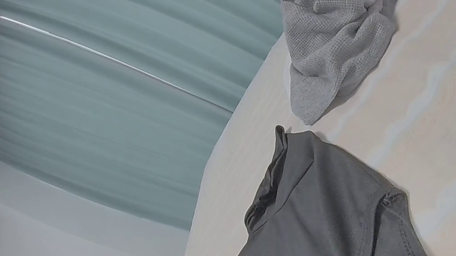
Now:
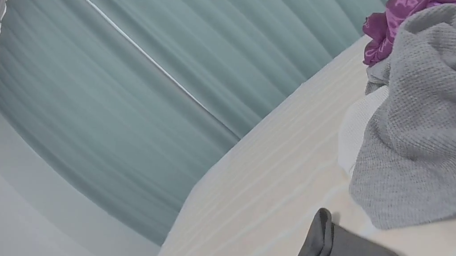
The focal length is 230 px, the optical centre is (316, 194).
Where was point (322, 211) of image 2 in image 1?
[277, 127]
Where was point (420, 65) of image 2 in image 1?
[293, 20]
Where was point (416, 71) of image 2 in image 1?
[293, 24]
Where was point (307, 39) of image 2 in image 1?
[268, 4]
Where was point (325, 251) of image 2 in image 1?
[283, 150]
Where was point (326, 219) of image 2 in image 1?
[281, 132]
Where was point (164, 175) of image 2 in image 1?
[177, 166]
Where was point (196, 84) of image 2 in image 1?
[181, 76]
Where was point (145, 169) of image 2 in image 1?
[159, 165]
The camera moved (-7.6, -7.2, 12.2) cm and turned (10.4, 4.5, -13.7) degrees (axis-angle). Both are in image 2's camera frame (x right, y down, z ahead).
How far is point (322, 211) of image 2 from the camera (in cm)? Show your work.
In image 1: (277, 127)
Lens distortion: small
Corrected for the turn = (277, 127) rotated by (-10.4, -4.5, 13.7) degrees = (272, 160)
Disparity in y = 160 - 211 = -51 px
Pixels from centre = 160 - 194 = -34 px
Depth = (focal length · move down - pixels from centre · move ahead) / disparity = (230 · (-7.2) - (-34) · 12.2) / (-51) = (-1656 - (-414.8)) / (-51) = -1241.2 / (-51) = 24.3 cm
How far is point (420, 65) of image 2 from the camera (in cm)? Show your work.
In image 1: (293, 20)
Lens distortion: too large to triangulate
Estimated depth ≈ 14.4 cm
